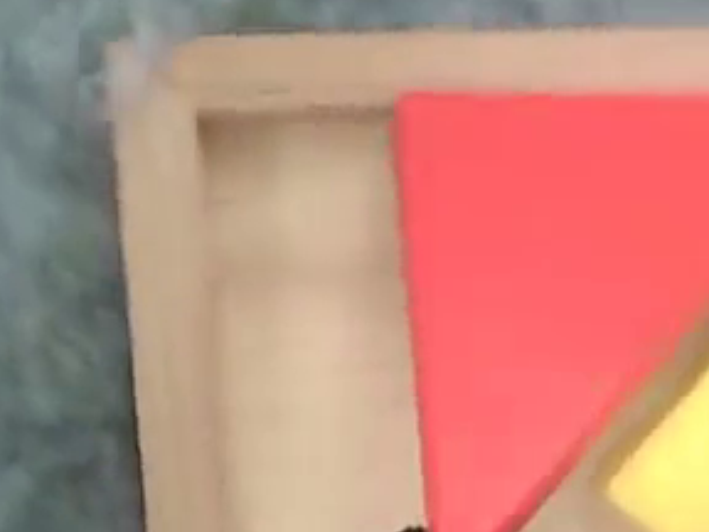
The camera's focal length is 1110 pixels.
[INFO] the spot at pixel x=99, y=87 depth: 0.159 meters
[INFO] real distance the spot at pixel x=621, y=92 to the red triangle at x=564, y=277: 0.028 meters
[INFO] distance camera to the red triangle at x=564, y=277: 0.139 meters
